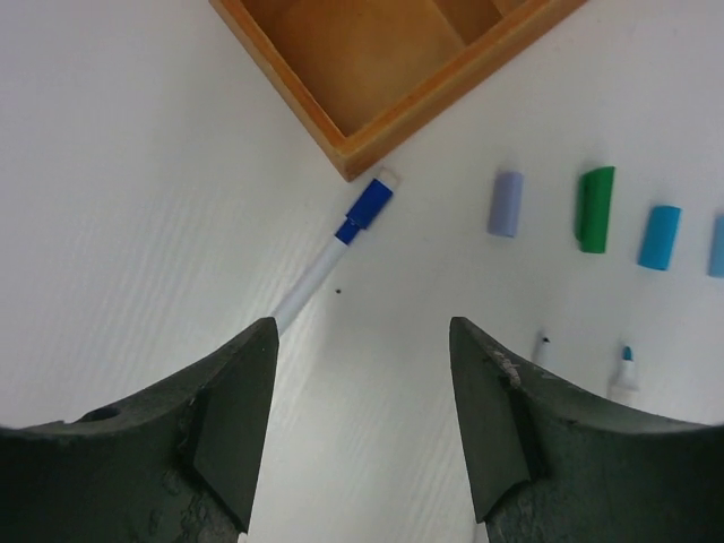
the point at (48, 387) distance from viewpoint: 8.8 in.
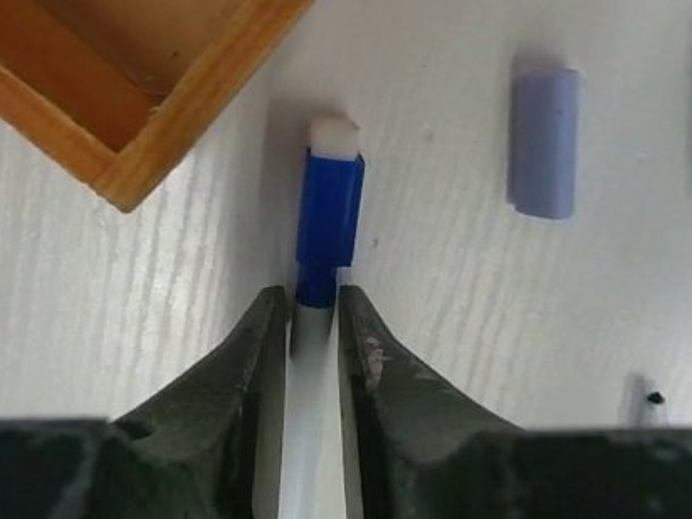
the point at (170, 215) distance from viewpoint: 5.6 in.
